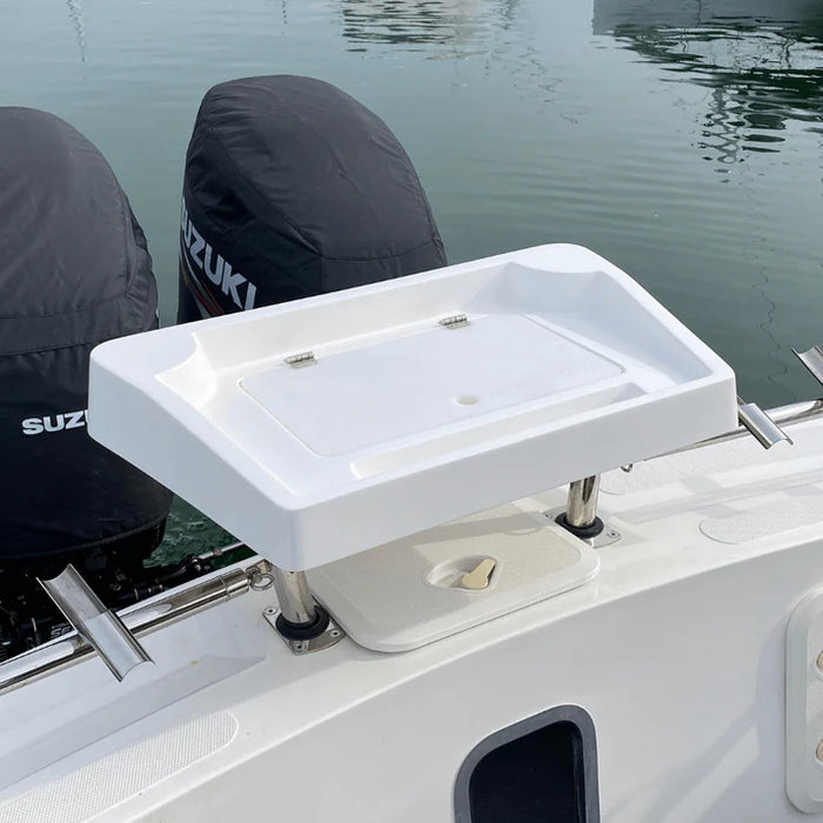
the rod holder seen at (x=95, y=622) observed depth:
75.4 in
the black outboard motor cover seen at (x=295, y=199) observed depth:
110.0 in
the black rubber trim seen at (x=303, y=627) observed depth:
82.1 in
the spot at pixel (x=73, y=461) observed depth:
96.7 in
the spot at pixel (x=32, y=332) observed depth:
94.6 in
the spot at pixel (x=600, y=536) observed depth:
90.2 in
